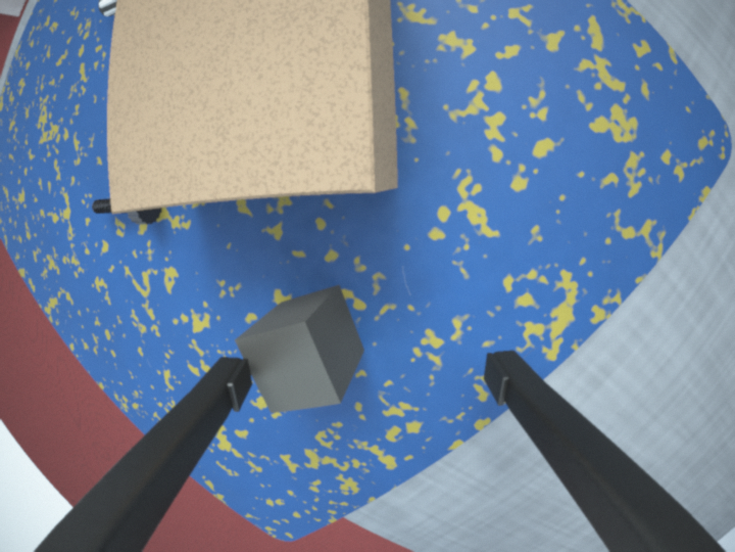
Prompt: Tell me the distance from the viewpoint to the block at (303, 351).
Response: It's about 4.4 in away.

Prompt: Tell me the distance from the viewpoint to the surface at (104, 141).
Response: It's about 6.0 in away.

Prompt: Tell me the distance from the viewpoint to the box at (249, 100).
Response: It's about 3.2 in away.

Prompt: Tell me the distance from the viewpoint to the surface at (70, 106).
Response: It's about 6.0 in away.

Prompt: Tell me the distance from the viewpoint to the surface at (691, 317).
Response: It's about 4.7 in away.

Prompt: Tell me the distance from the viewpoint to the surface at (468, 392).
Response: It's about 5.9 in away.

